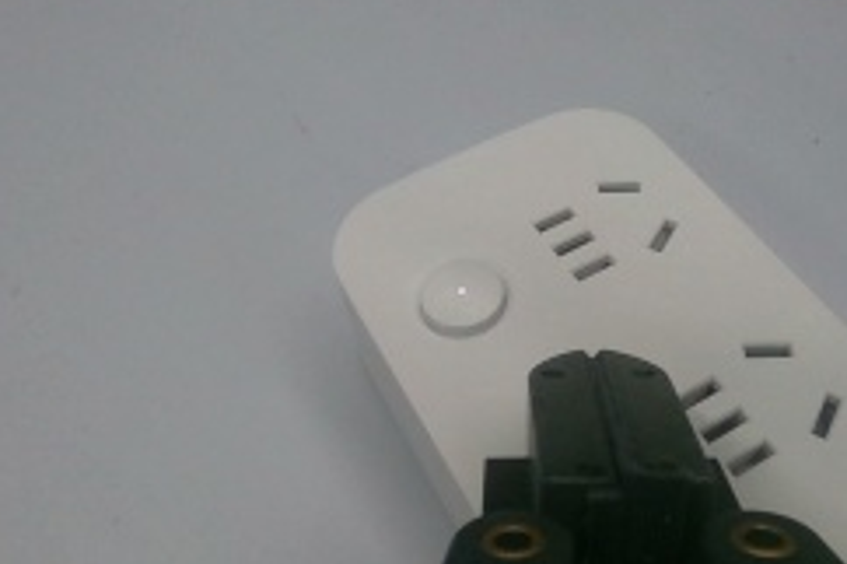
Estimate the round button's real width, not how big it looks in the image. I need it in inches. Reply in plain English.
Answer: About 0.6 inches.
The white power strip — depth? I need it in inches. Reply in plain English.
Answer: I'd estimate 4.5 inches.
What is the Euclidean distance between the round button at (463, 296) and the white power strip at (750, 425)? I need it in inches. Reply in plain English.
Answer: ~2.0 inches
